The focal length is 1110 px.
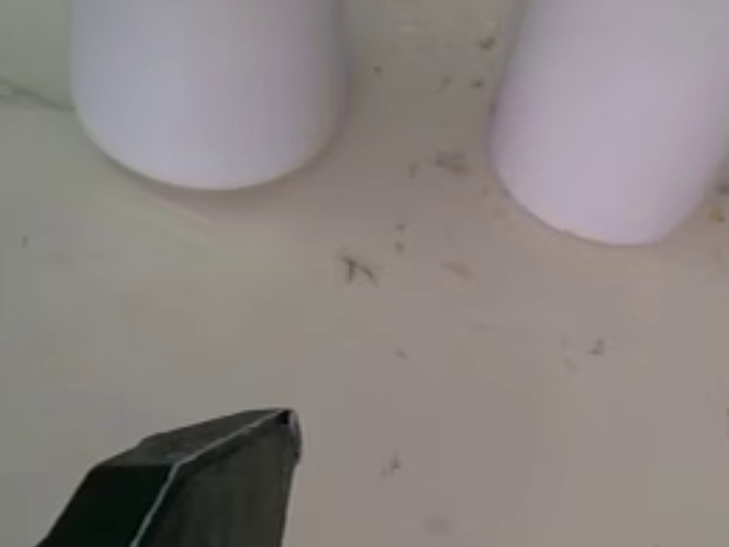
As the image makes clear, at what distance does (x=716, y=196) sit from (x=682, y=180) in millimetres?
50

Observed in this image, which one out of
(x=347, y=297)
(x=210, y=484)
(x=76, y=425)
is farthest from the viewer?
(x=347, y=297)

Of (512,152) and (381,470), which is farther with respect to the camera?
(512,152)

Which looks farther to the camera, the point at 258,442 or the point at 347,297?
the point at 347,297

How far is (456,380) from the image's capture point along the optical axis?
0.32 m

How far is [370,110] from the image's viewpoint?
38.1 cm

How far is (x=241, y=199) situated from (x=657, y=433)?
145 mm

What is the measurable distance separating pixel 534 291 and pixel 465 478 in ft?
0.23

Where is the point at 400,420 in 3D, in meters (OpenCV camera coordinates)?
(0.011, 0.041, 0.311)

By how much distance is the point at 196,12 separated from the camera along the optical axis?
29.8 cm

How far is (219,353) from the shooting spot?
317 mm

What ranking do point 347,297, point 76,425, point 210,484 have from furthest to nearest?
point 347,297, point 76,425, point 210,484

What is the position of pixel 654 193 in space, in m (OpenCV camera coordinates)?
(0.091, -0.025, 0.338)

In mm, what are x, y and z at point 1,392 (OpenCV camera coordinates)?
(-93, 31, 303)

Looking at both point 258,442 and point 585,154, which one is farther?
point 585,154

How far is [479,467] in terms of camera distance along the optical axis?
0.30 meters

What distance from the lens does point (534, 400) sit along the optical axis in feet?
1.05

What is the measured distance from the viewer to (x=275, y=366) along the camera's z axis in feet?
1.04

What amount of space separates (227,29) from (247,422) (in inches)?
8.69

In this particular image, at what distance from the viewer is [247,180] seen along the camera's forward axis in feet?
1.12

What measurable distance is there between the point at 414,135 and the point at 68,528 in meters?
0.31

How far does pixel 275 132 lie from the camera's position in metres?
0.34

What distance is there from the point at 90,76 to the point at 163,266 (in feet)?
0.19
